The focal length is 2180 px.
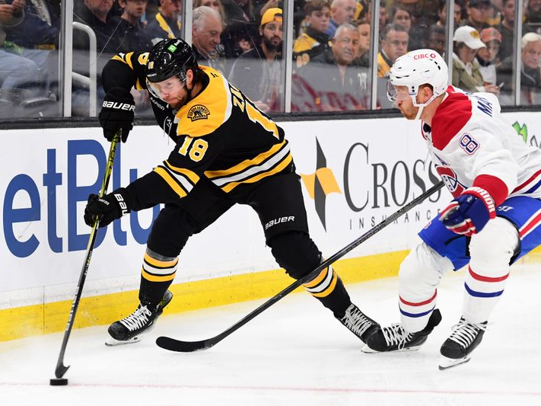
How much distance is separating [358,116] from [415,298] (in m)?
3.71

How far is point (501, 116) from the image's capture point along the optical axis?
22.4ft

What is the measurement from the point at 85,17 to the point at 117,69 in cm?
97

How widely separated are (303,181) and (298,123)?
271 millimetres

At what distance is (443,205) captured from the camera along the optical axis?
11.7 meters

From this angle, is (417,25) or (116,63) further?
(417,25)

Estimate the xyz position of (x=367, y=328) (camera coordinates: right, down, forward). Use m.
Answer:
(0.34, 0.44, 7.64)

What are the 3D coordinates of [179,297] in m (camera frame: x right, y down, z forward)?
(-0.38, 0.39, 9.12)

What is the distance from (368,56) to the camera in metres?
11.6

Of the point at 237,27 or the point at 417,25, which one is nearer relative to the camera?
the point at 237,27

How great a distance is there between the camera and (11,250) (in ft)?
25.8

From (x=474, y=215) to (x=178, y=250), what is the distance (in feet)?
5.83

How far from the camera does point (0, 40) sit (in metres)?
8.21

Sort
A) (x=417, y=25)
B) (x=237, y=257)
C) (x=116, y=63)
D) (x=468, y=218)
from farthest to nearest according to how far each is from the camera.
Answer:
(x=417, y=25)
(x=237, y=257)
(x=116, y=63)
(x=468, y=218)

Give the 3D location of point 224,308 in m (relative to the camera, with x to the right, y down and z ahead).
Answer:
(-0.20, 0.45, 9.36)

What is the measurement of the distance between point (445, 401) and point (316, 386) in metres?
0.53

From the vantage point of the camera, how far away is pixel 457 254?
710cm

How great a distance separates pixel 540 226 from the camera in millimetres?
6885

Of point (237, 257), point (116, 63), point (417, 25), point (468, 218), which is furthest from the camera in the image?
point (417, 25)

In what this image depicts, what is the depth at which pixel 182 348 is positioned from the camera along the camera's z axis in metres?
7.45

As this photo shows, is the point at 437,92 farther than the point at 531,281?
No

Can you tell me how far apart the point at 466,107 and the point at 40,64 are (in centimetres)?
235

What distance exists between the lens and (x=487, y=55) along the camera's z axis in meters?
13.2
